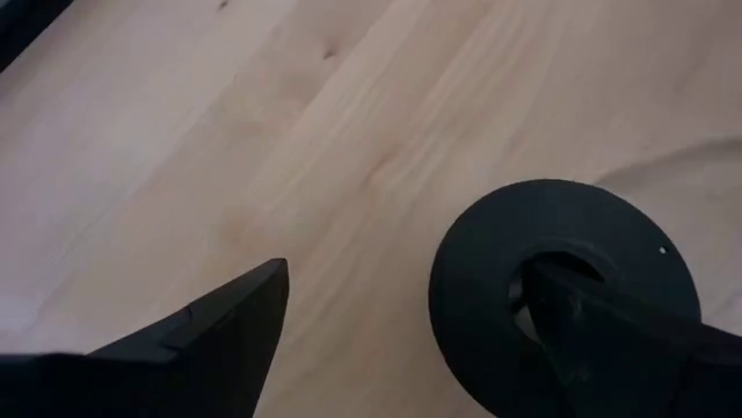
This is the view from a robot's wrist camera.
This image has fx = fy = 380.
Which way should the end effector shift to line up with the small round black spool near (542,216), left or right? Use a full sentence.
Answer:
With the gripper as reference, the small round black spool near (542,216) sits to the right.
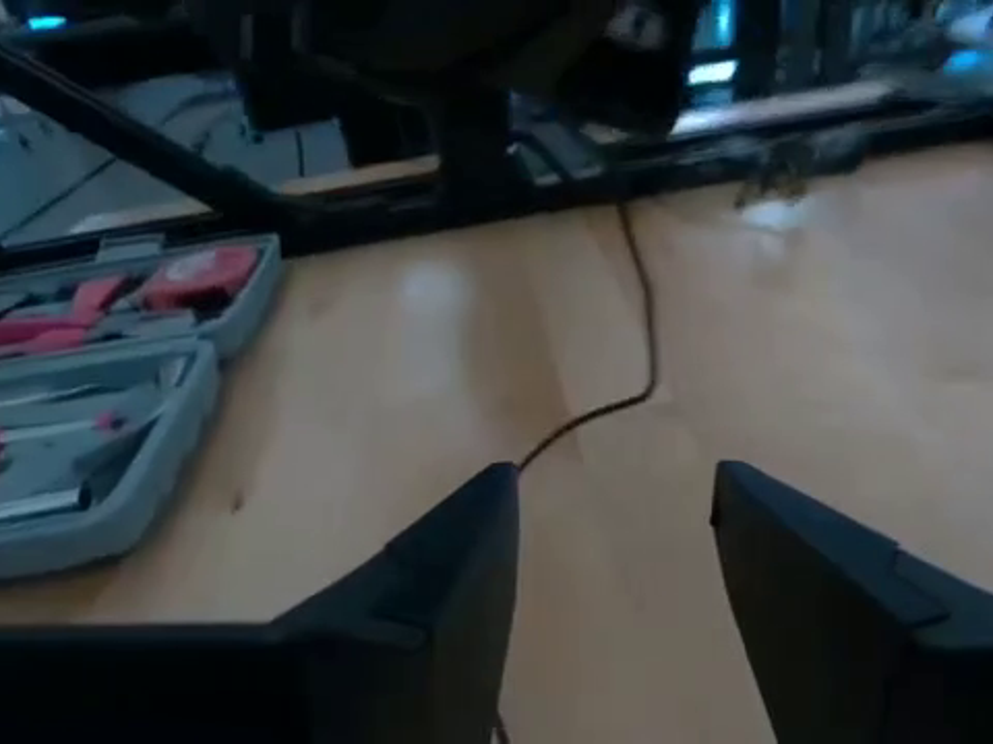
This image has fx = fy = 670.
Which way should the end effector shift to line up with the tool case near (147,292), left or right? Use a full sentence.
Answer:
With the gripper as reference, the tool case near (147,292) sits to the left.
